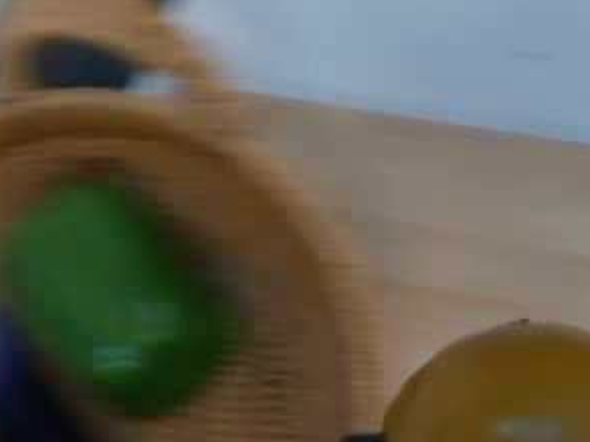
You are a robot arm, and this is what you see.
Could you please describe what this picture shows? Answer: A blurry close-up shows a shiny green object inside a tan woven basket on a light wooden surface, with a rounded yellowish-brown object at the lower right.
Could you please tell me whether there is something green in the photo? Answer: Yes, there is a shiny green object in view.
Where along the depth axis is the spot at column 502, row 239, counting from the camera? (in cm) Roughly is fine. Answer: approx. 48cm
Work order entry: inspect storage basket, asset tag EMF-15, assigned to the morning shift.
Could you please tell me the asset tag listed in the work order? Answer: EMF-15
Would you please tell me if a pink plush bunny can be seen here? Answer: No, there isn't one.
